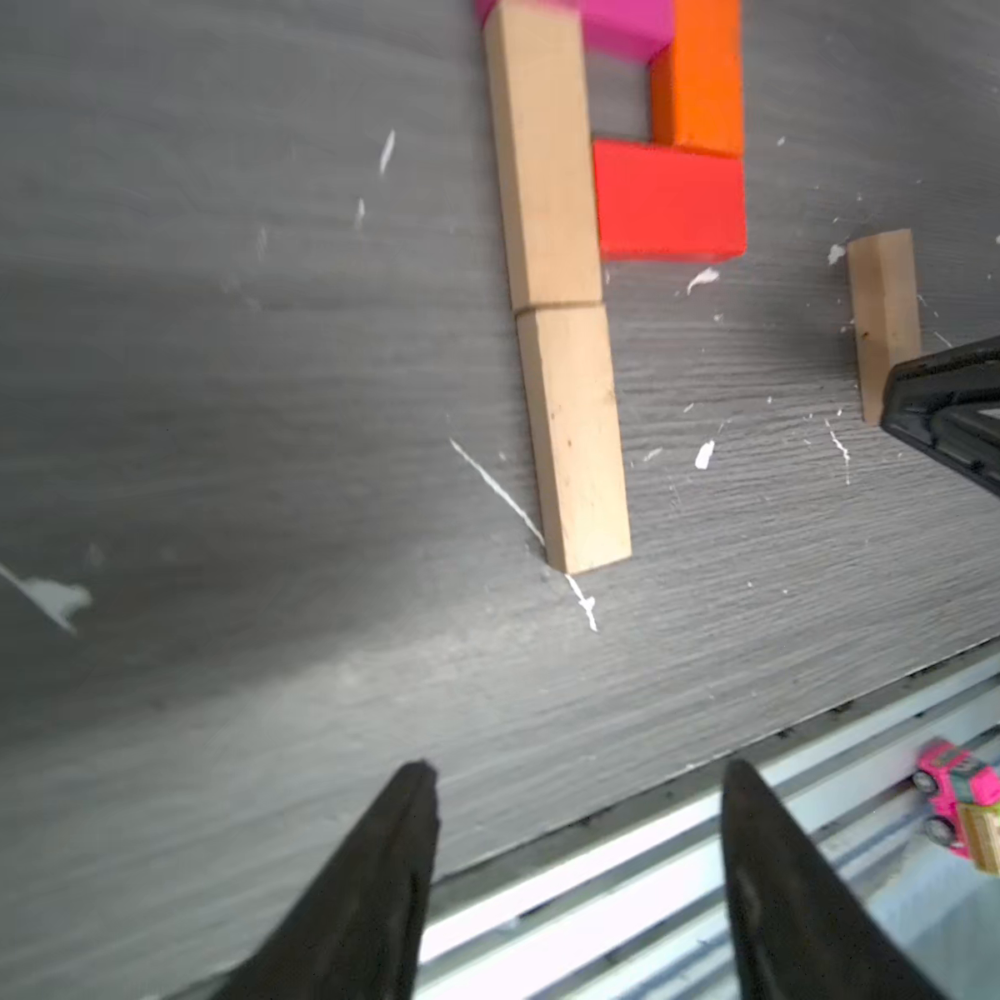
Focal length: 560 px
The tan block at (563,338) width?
1 inch
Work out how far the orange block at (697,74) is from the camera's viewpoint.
7 inches
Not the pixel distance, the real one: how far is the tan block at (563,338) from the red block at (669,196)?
2 inches
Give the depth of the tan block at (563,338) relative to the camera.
7 inches
